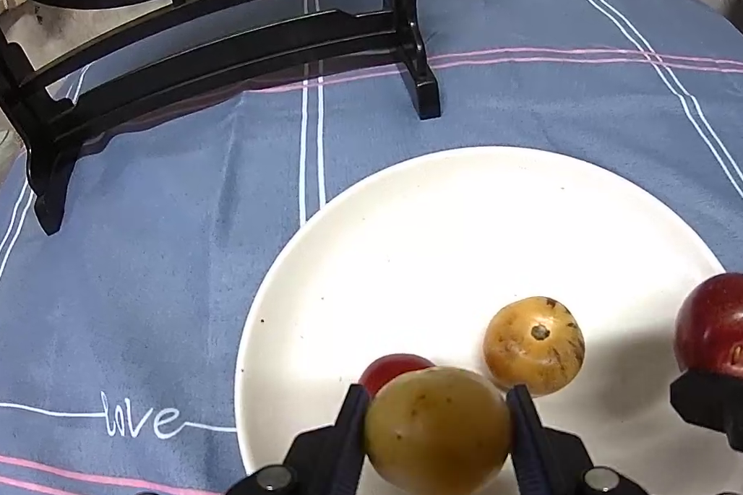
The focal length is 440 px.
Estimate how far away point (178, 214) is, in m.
0.266
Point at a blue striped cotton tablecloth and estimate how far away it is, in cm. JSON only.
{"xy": [133, 420], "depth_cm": 19.2}
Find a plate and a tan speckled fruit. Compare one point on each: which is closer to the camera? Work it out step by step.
Plate: at (436, 227), depth ~ 24.5 cm
Tan speckled fruit: at (534, 345), depth ~ 18.6 cm
Comparison: 18.6 < 24.5
Answer: tan speckled fruit
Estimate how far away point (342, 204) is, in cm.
22.9
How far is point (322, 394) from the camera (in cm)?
20.1
